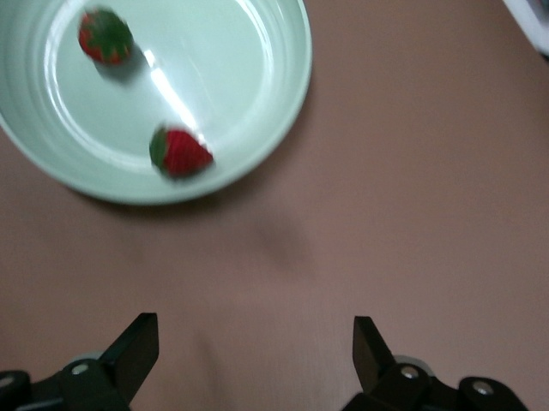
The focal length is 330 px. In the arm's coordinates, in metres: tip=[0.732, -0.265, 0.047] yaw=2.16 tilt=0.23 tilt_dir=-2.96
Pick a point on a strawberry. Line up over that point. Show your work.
Strawberry: at (176, 153)
Spot straight below the gripper: (254, 315)
Gap right in the picture ≈ -0.045 m
Gap up in the picture ≈ 0.097 m
Picture right, in the arm's axes = (cos(yaw), sin(yaw)) = (cos(2.16), sin(2.16)) = (-0.556, 0.831)
Picture up, in the arm's axes = (-sin(yaw), cos(yaw)) = (-0.831, -0.556)
Move = gap right × picture right + gap up × picture up = -0.045 × (-0.556, 0.831) + 0.097 × (-0.831, -0.556) = (-0.056, -0.091) m
New position = tip + move = (0.732, -0.265) + (-0.056, -0.091) = (0.676, -0.356) m
Length of the move = √((-0.056)² + (-0.091)²) = 0.107 m
Lined up before the move (within 0.02 m)? 0.107 ≥ 0.02, so no
